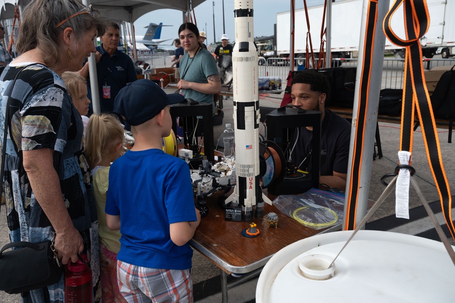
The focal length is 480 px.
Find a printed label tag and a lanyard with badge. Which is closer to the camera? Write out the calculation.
Printed label tag: pixel (403, 187), depth ≈ 109.1 cm
Lanyard with badge: pixel (105, 85), depth ≈ 382.0 cm
Comparison: 109.1 < 382.0
Closer: printed label tag
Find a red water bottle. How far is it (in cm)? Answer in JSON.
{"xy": [78, 282], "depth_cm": 170.5}
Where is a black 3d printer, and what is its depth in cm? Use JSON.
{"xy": [281, 141], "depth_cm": 211.3}
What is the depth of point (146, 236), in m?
1.67
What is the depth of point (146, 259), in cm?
166.4
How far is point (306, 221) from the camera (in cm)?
183.9
